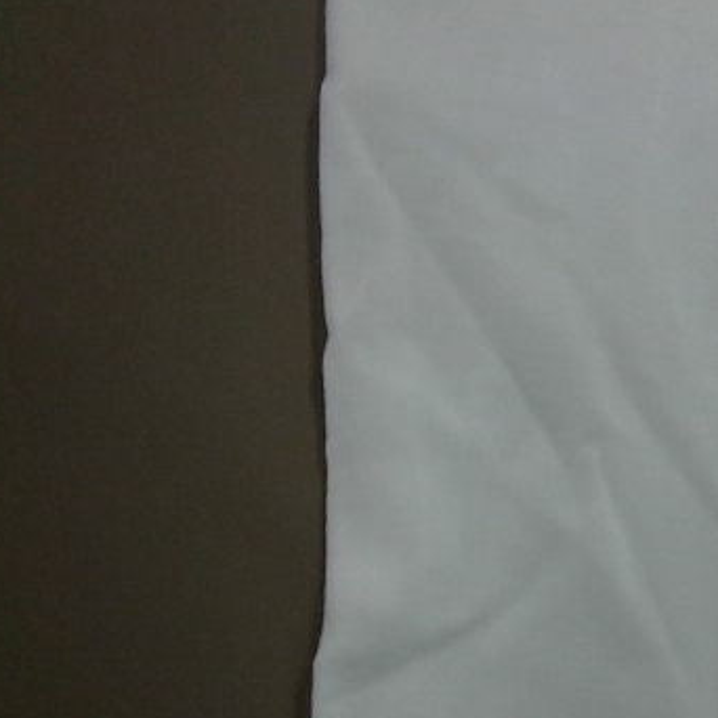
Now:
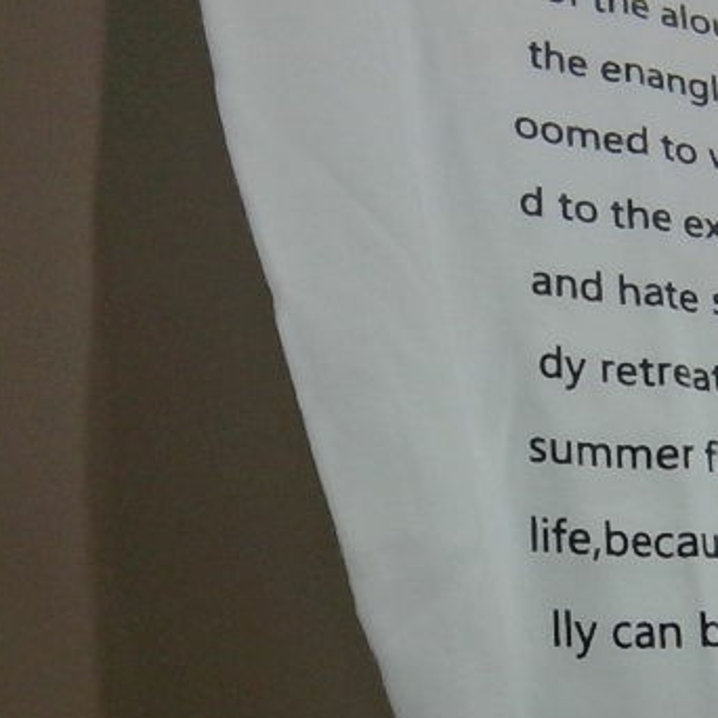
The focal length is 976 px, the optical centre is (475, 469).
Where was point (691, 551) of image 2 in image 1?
out of view
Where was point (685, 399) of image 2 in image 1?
out of view
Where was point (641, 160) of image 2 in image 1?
out of view
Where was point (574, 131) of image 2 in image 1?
out of view
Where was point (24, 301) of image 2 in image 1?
[259, 249]
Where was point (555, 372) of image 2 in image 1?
out of view
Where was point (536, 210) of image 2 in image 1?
out of view
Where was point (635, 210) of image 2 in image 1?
out of view
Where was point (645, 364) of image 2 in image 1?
out of view
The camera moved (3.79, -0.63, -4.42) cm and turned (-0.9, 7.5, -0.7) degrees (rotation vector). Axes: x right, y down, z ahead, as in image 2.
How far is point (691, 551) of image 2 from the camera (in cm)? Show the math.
In image 1: out of view, so can't triangulate
Depth by eye ≈ 25.0 cm
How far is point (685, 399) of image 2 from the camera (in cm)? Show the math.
In image 1: out of view, so can't triangulate
Depth by eye ≈ 26.0 cm
